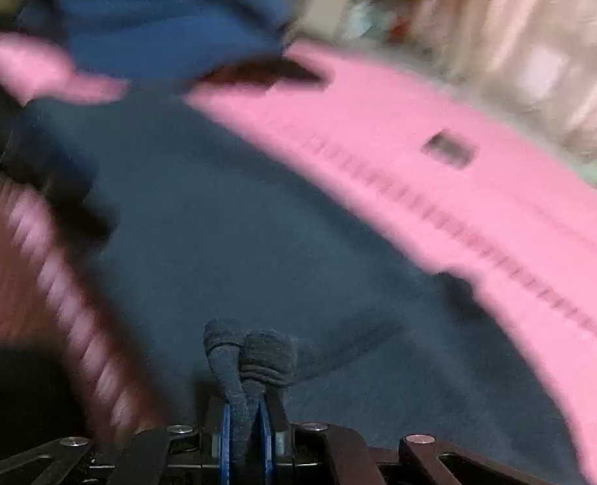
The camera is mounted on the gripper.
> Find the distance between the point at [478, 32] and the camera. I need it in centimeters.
Roughly 188.1 cm.
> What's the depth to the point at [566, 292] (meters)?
Roughly 0.506 m.
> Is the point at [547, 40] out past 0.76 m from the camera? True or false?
True.
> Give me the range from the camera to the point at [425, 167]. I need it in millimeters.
Roughly 674 mm.
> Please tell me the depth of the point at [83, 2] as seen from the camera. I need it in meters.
Roughly 0.575 m.
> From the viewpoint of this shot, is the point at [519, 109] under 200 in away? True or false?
True.
